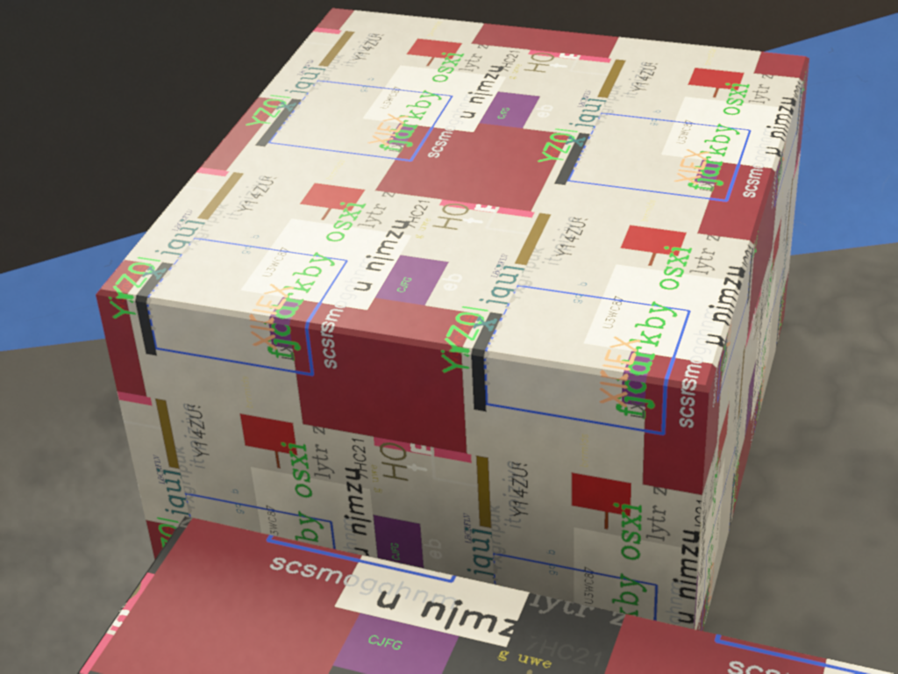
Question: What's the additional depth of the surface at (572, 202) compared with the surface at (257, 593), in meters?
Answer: 0.041

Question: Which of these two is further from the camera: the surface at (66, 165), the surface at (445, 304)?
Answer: surface at (66, 165)

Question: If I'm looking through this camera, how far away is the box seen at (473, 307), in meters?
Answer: 0.276

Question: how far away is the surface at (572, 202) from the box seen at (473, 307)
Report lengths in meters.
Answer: 0.037

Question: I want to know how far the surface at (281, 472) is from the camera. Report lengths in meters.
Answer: 0.299

